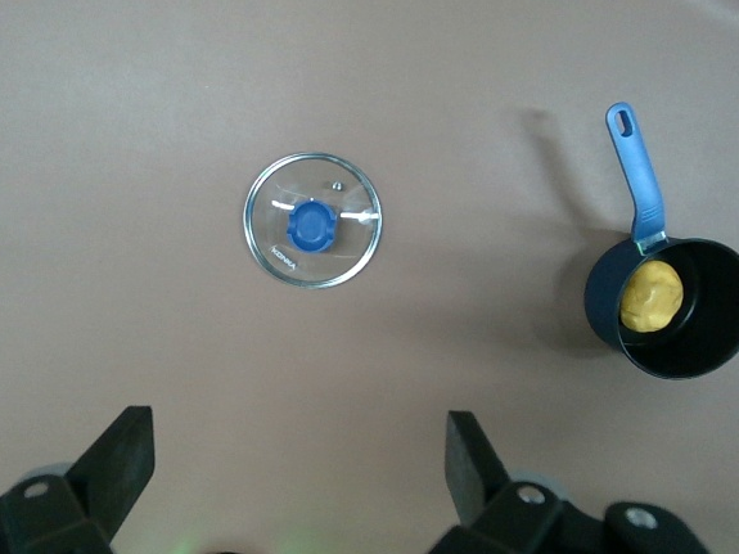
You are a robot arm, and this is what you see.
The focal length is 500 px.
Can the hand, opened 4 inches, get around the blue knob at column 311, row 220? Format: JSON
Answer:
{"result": true}
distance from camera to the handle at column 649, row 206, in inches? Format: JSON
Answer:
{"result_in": 21.5}
